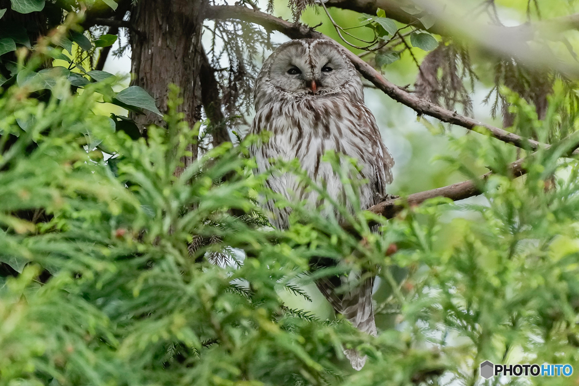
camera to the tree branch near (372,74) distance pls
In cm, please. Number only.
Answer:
130.7
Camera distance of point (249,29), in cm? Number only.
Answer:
128.3
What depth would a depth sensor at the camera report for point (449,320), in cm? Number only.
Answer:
82.7
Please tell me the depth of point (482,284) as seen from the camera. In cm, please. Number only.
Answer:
81.1
